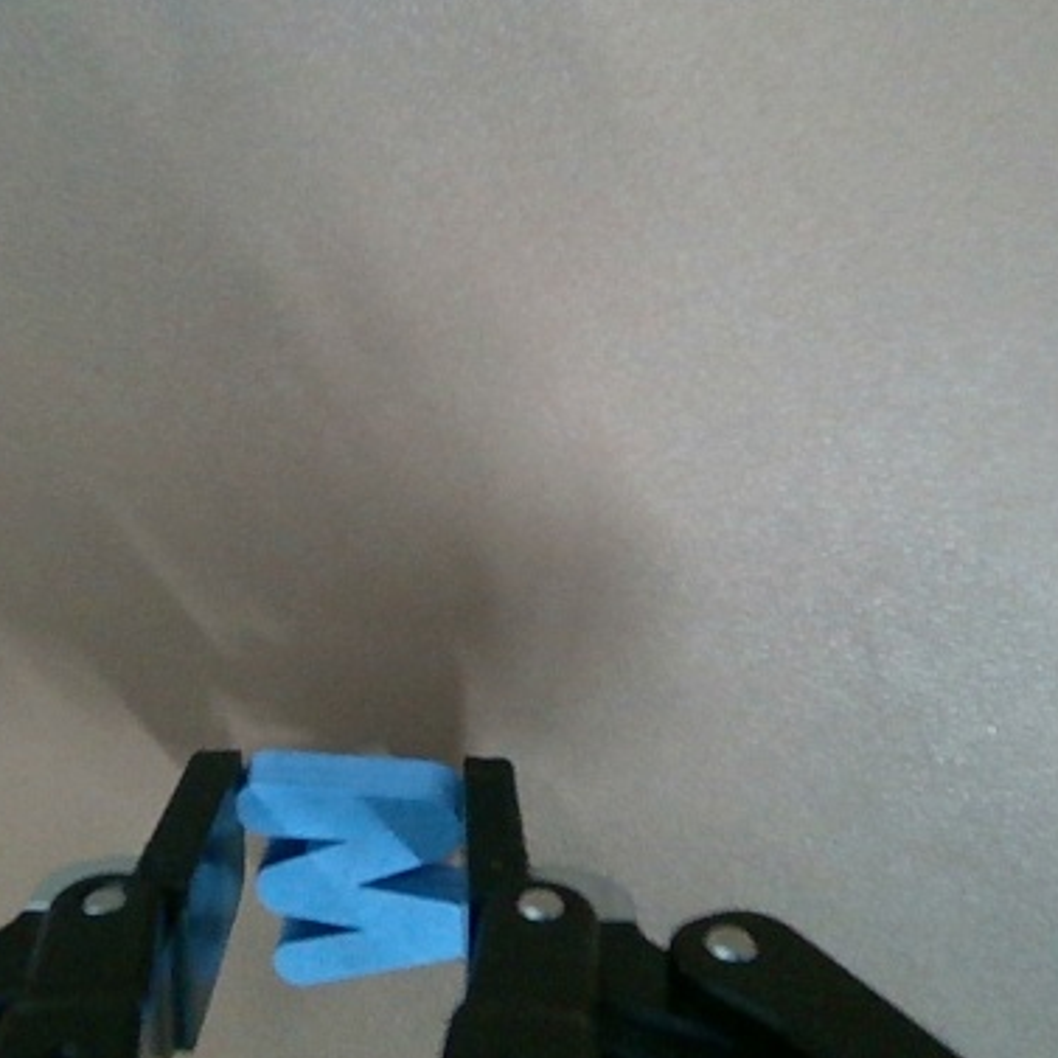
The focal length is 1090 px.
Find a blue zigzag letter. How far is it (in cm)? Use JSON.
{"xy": [363, 885], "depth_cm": 15.7}
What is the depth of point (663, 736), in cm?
16.6
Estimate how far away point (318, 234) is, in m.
0.158
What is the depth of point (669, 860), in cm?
17.0
